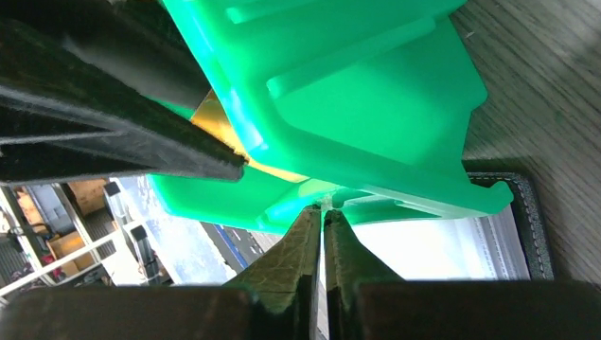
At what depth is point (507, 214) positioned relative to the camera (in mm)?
122

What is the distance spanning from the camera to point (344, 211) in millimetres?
142

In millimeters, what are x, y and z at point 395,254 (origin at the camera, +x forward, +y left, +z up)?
(178, -42, -37)

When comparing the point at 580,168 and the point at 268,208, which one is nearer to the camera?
the point at 580,168

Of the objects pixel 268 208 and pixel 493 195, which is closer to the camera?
pixel 493 195

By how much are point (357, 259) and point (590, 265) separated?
0.078 metres

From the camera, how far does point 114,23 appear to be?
0.371ft

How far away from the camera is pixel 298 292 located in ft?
0.252

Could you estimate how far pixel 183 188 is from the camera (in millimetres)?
173

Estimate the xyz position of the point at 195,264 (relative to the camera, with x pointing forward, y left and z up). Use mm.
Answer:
(593, 147, -134)

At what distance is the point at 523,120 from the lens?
0.114 meters

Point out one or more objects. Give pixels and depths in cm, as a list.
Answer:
- orange-yellow card (215, 119): 12.3 cm

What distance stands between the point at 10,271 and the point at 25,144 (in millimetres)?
4029

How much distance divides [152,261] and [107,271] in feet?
0.569

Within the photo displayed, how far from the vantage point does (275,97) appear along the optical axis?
0.075m

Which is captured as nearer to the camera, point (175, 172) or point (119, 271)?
point (175, 172)

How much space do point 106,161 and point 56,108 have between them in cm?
3.5

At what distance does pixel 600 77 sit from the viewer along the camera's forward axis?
9.3 centimetres
